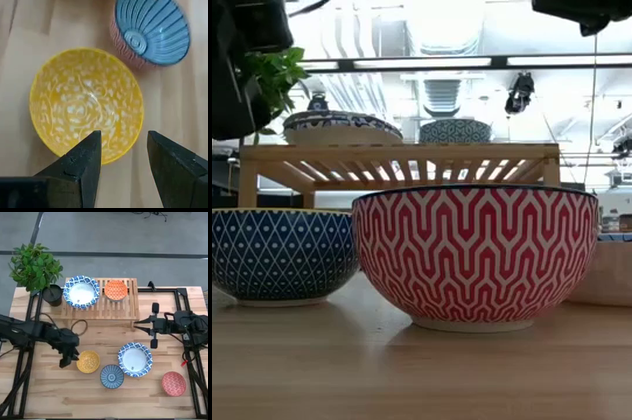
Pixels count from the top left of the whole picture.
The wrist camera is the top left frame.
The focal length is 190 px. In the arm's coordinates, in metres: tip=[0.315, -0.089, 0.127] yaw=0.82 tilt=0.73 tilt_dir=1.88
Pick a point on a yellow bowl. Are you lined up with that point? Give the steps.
Yellow bowl: at (87, 108)
Where the gripper would land if lowered straight down: (73, 148)
Error right in the picture ≈ 0.012 m
Error up in the picture ≈ 0.048 m
Picture right, in the arm's axes = (cos(yaw), sin(yaw)) = (cos(0.82), sin(0.82)) = (0.682, 0.731)
Picture up, in the arm's axes = (-sin(yaw), cos(yaw)) = (-0.731, 0.682)
Move = error right × picture right + error up × picture up = 0.012 × (0.682, 0.731) + 0.048 × (-0.731, 0.682) = (-0.027, 0.042) m
Goal = tip + move = (0.315, -0.089) + (-0.027, 0.042) = (0.288, -0.047) m
Length of the move = √((-0.027)² + 0.042²) = 0.050 m
Lined up (within 0.02 m)? 0.050 ≥ 0.02, so no
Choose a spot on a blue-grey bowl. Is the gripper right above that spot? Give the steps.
Blue-grey bowl: at (152, 29)
Where the gripper would land if lowered straight down: (73, 148)
Error right in the picture ≈ 0.113 m
Error up in the picture ≈ 0.187 m
Picture right, in the arm's axes = (cos(yaw), sin(yaw)) = (cos(0.82), sin(0.82)) = (0.682, 0.731)
Picture up, in the arm's axes = (-sin(yaw), cos(yaw)) = (-0.731, 0.682)
Move = error right × picture right + error up × picture up = 0.113 × (0.682, 0.731) + 0.187 × (-0.731, 0.682) = (-0.060, 0.210) m
Goal = tip + move = (0.315, -0.089) + (-0.060, 0.210) = (0.255, 0.121) m
Length of the move = √((-0.060)² + 0.210²) = 0.218 m
Lined up (within 0.02 m)? 0.218 ≥ 0.02, so no
